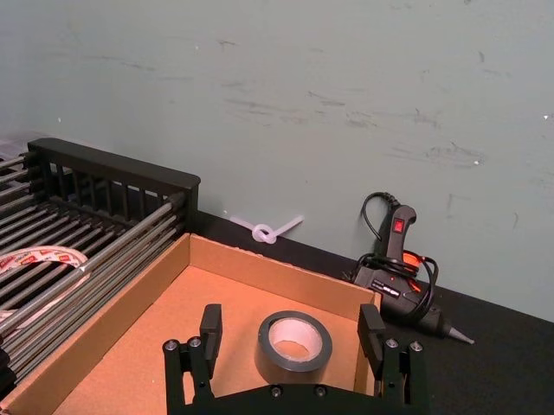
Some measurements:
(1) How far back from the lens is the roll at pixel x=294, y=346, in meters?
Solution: About 0.30 meters
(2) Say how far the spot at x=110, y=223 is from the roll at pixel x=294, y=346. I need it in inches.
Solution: About 10 inches
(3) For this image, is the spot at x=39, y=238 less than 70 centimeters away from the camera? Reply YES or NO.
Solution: YES
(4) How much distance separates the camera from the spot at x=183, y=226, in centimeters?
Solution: About 36 centimeters
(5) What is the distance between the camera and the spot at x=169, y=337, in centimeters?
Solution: About 29 centimeters
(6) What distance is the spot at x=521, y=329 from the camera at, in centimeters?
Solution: About 35 centimeters
